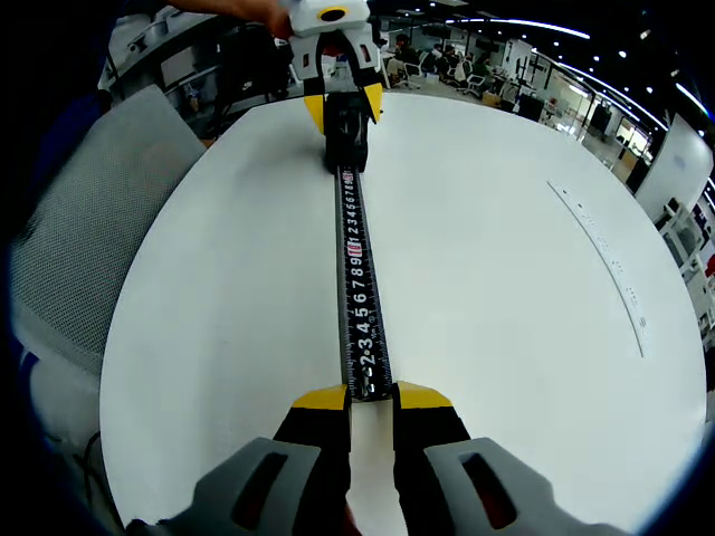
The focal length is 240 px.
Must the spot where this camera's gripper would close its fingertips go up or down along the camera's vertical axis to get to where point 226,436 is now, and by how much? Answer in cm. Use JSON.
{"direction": "down", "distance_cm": 3.8}

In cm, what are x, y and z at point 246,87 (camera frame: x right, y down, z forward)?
(-57.1, -88.2, 75.0)

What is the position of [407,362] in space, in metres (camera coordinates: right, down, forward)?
(0.024, 0.053, 0.135)

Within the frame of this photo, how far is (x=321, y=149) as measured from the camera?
0.28 metres

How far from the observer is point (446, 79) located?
3.83 meters

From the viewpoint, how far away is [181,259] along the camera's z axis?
6.94 inches

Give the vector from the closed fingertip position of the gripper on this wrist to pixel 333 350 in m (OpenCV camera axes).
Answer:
(-0.025, -0.015, 0.013)

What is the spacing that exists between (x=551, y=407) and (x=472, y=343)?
3.34 inches

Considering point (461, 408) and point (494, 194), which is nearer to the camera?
point (461, 408)

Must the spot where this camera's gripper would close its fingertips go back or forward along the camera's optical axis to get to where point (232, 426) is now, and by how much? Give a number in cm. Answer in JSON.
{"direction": "back", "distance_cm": 1.9}

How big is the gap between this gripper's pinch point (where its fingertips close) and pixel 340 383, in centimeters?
2.0

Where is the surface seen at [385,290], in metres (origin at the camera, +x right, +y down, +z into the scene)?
(0.013, 0.012, 0.163)

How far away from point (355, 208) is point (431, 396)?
15.7 centimetres

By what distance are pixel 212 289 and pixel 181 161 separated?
1.034 ft

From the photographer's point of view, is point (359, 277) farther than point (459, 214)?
No

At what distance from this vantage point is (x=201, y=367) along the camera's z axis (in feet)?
0.41

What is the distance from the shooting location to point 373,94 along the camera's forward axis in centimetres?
21.1

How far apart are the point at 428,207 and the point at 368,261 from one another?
9.5 cm

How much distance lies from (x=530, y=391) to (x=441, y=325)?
0.08 m

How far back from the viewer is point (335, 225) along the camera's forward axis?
0.20 metres

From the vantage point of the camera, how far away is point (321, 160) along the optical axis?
264 millimetres

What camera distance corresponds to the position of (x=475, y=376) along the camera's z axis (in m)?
0.13

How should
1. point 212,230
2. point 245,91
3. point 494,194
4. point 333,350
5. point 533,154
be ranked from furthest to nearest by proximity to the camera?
point 245,91, point 533,154, point 494,194, point 212,230, point 333,350

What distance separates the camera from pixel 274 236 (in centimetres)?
19.0

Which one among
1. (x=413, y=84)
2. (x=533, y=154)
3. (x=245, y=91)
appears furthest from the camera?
(x=413, y=84)

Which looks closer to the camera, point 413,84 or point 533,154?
point 533,154

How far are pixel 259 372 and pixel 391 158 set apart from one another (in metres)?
0.27
